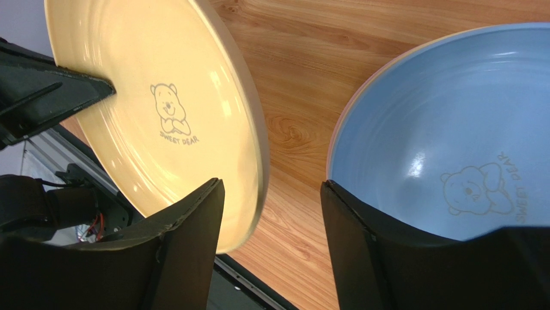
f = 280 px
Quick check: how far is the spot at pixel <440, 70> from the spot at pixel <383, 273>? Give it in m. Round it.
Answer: 0.18 meters.
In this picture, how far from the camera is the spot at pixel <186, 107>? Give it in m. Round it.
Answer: 0.18 meters.
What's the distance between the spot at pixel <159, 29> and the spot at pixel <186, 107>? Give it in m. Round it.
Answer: 0.05 meters.
